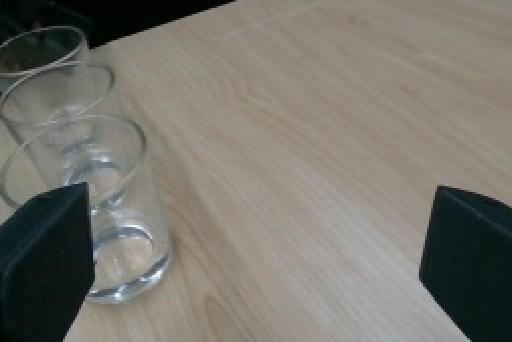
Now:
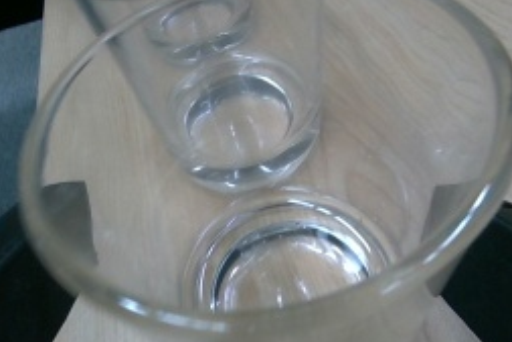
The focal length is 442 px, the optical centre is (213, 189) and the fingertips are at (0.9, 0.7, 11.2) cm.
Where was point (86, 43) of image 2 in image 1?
[10, 148]
